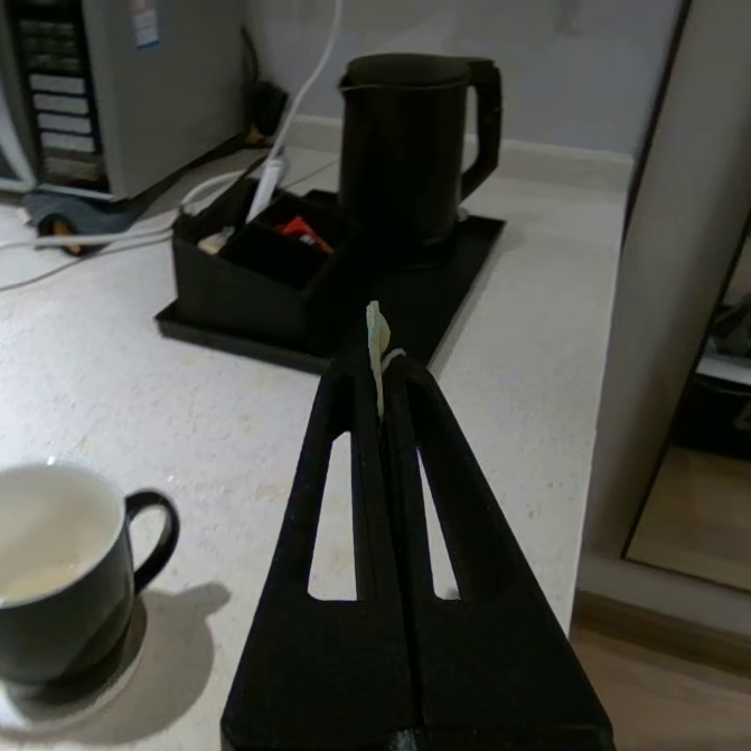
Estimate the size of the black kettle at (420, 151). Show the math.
Physical size ~ 17.7 cm
Opposite edges: (420, 55), (420, 246)
Size in the image = 246 - 55 = 191 px
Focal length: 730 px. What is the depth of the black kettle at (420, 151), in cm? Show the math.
Distance from the camera = focal length * physical size / size in the image = 730 * 17.7 / 191 = 67.6 cm
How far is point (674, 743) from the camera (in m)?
1.17
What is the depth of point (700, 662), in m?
1.29
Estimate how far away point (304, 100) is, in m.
1.02
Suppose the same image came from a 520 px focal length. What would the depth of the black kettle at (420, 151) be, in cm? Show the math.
Distance from the camera = focal length * physical size / size in the image = 520 * 17.7 / 191 = 48.2 cm
